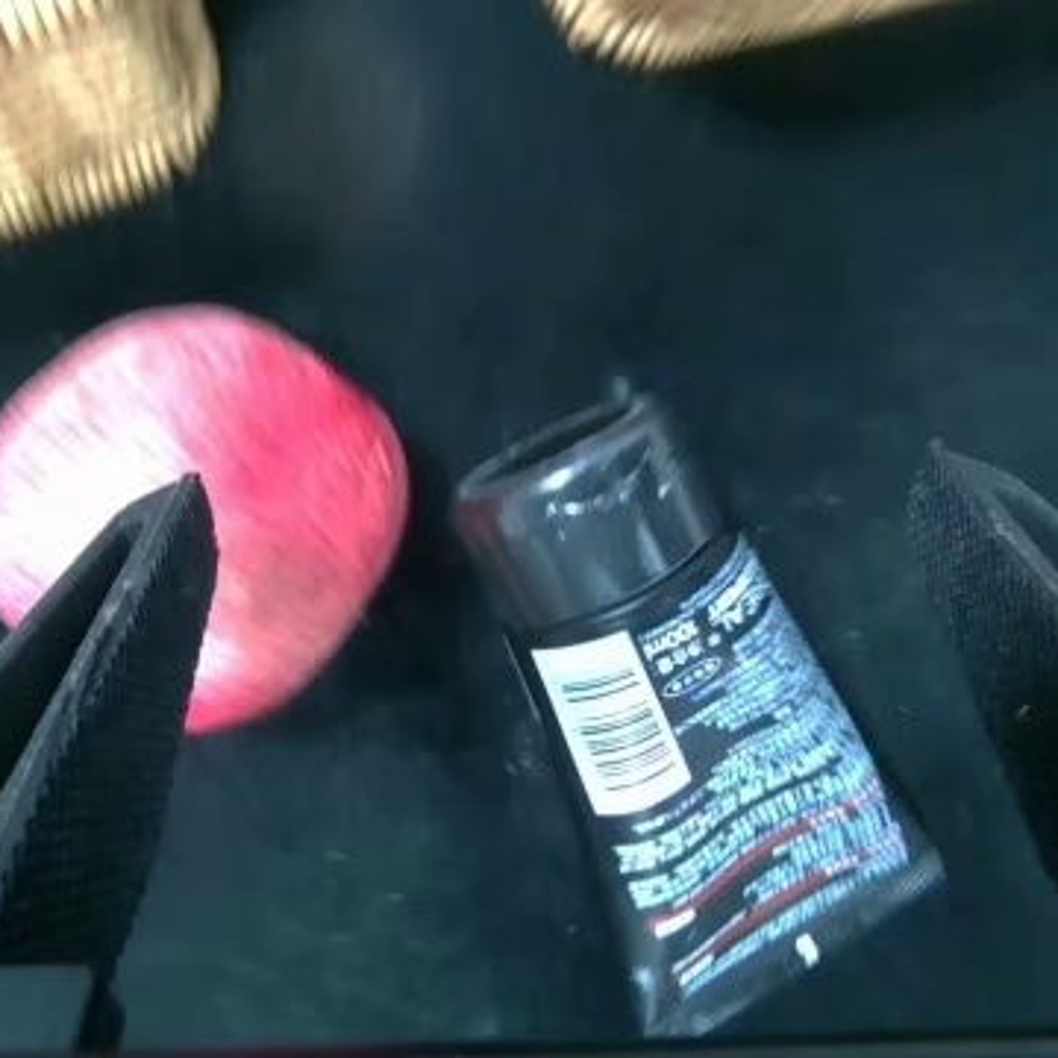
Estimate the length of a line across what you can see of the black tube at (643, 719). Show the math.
Physical span ≈ 5.3 cm
Opposite edges: (560, 770), (797, 627)
Span in the image = √((797 − 560)² + (770 − 627)²) = 277 px
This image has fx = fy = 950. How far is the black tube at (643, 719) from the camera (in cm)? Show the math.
Distance = focal length × physical span / span in the image = 950 × 5.3 / 277 = 18.2 cm
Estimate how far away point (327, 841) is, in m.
0.199
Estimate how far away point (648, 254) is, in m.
0.215
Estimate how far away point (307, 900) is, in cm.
19.7
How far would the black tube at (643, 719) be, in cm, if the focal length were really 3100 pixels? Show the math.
Distance = focal length × physical span / span in the image = 3100 × 5.3 / 277 = 59.3 cm
